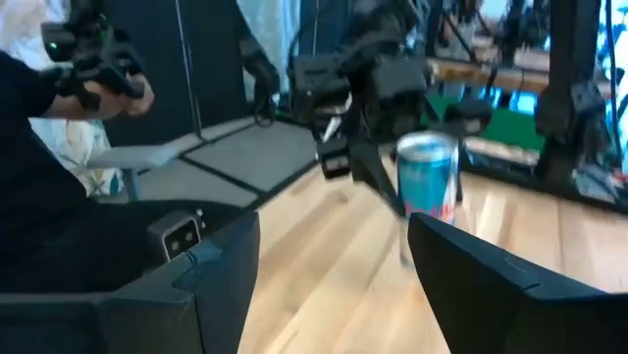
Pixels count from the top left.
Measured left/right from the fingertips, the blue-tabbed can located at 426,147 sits 90 mm to the right.
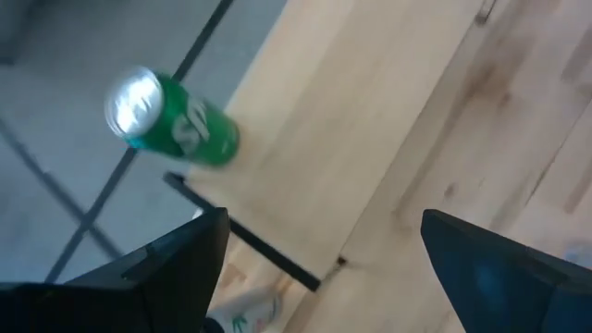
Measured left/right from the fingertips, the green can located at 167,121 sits 110 mm to the left.
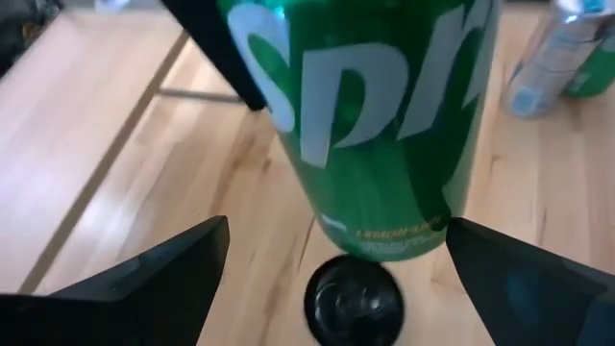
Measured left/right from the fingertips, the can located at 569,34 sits 210 mm to the right.
